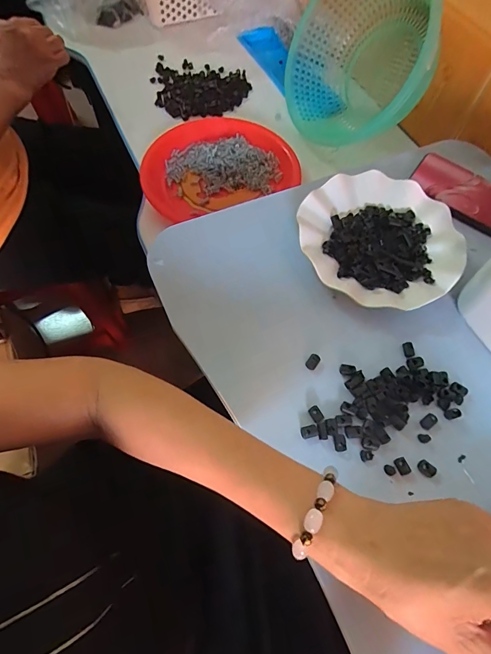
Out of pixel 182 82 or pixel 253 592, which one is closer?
pixel 253 592

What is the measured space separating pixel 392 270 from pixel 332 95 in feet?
1.302

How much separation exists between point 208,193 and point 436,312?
0.350 metres

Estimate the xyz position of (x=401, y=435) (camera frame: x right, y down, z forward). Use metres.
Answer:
(0.149, 0.104, 0.357)

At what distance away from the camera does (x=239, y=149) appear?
22.22 inches

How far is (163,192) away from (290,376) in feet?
1.129

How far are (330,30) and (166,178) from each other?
0.353 meters

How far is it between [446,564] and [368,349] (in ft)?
0.689

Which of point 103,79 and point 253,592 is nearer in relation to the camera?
point 253,592

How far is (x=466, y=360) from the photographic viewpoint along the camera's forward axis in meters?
0.386

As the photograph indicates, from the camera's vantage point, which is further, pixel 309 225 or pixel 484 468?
pixel 309 225

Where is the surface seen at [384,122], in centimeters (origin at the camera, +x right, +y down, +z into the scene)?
(18.9, -27.8, 50.9)

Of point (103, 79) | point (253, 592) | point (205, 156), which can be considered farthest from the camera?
point (103, 79)

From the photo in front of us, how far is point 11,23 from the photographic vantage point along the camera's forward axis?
1.745 feet

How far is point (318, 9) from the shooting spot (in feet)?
1.832

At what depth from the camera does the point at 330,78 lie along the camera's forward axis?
0.632m

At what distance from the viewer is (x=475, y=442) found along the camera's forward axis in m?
0.356

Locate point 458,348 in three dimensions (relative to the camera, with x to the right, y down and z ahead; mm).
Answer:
(223, 22, 392)

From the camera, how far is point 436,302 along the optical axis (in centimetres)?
41.2

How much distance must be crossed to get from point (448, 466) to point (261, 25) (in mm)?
801

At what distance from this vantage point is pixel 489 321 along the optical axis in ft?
1.215

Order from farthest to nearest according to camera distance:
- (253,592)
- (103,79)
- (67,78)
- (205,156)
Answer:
(67,78), (103,79), (205,156), (253,592)

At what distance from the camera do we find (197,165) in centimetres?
56.1
